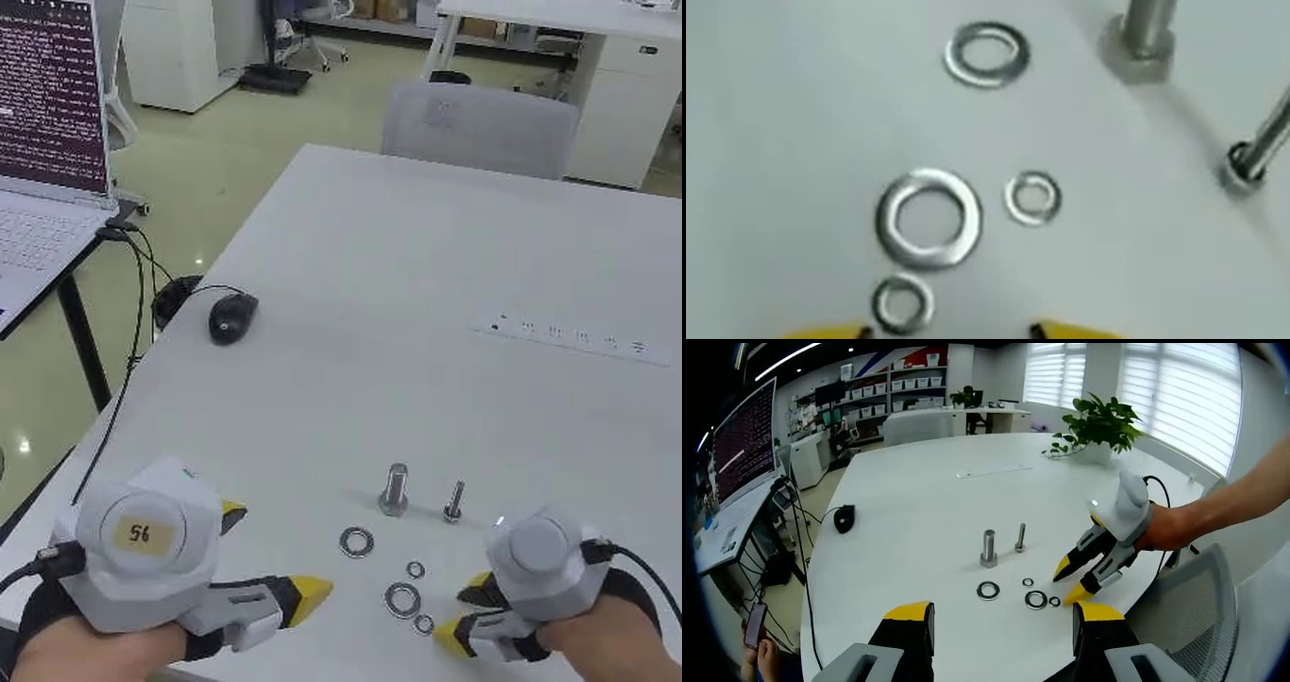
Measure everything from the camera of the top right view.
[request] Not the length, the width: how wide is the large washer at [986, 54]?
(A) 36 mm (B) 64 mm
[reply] A
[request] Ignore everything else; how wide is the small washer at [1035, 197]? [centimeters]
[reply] 1.9 cm
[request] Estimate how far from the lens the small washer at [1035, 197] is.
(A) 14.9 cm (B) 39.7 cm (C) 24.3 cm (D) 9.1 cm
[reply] A
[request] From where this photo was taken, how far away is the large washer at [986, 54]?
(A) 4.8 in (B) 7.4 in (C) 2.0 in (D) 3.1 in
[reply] B
